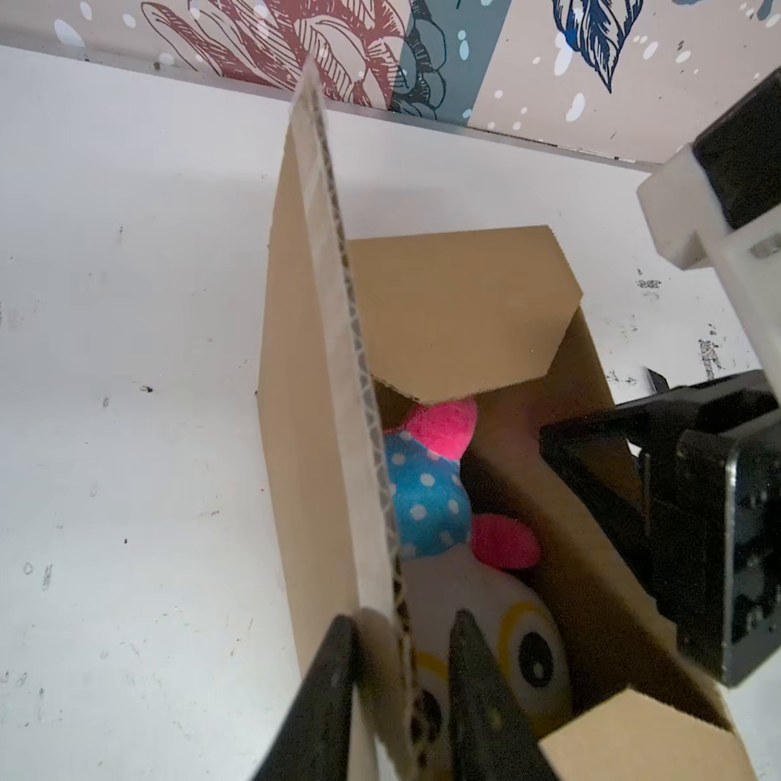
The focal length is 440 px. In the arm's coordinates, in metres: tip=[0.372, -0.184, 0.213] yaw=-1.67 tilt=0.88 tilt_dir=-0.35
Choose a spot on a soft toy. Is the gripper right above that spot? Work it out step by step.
Soft toy: at (456, 548)
Spot straight below the gripper: (396, 634)
Error right in the picture ≈ 0.068 m
Error up in the picture ≈ 0.021 m
Picture right, in the arm's axes = (cos(yaw), sin(yaw)) = (cos(-1.67), sin(-1.67)) = (-0.099, -0.995)
Picture up, in the arm's axes = (-sin(yaw), cos(yaw)) = (0.995, -0.099)
Move = error right × picture right + error up × picture up = 0.068 × (-0.099, -0.995) + 0.021 × (0.995, -0.099) = (0.014, -0.070) m
Target = tip + move = (0.372, -0.184) + (0.014, -0.070) = (0.386, -0.254) m
Distance to move = √(0.014² + (-0.070)²) = 0.071 m
Lined up (within 0.02 m)? 0.071 ≥ 0.02, so no
